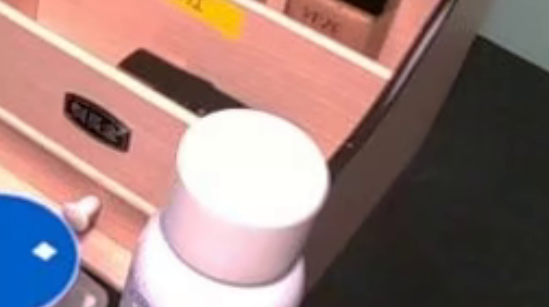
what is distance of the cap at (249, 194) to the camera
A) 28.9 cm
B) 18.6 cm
B
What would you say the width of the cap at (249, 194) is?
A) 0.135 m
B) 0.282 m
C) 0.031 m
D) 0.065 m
C
